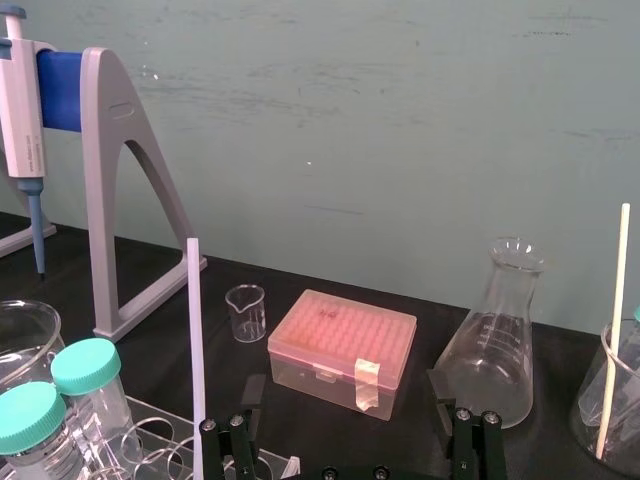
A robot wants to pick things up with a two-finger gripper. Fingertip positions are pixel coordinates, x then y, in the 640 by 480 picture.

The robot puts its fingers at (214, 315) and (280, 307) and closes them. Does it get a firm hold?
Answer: Yes

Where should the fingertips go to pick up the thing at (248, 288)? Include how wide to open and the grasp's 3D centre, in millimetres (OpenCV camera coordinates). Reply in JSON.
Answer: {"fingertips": [[219, 322], [276, 313]], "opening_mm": 60, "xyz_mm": [-80, 76, 416]}

